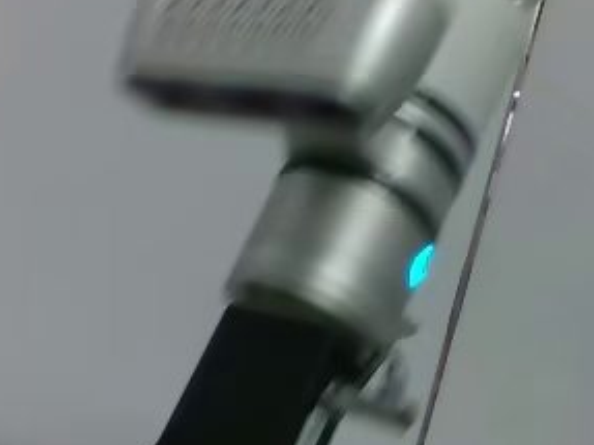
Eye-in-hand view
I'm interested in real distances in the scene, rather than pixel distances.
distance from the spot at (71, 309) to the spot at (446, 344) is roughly 26.5 centimetres
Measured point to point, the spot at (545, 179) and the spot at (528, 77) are 6.7 centimetres apart.
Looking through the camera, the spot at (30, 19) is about 89.9 centimetres away.
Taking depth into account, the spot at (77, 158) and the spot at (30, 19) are 10.3 centimetres apart.
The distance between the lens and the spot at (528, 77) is 83.7 centimetres.
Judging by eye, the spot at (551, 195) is 83.3 centimetres from the camera.
